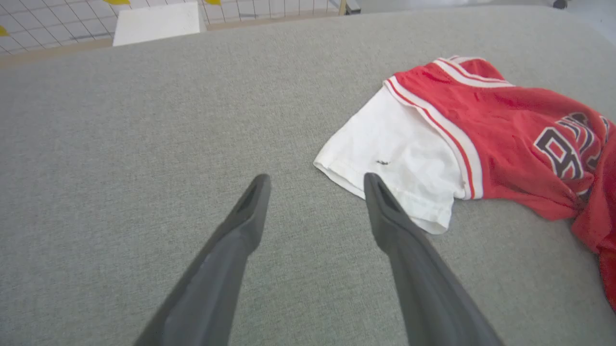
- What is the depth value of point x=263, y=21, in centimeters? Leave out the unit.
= 78.6
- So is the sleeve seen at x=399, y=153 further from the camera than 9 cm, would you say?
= Yes.
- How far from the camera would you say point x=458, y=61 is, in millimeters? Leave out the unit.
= 269
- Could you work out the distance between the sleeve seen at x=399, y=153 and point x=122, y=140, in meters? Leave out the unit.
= 0.253
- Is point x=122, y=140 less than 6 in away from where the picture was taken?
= No.
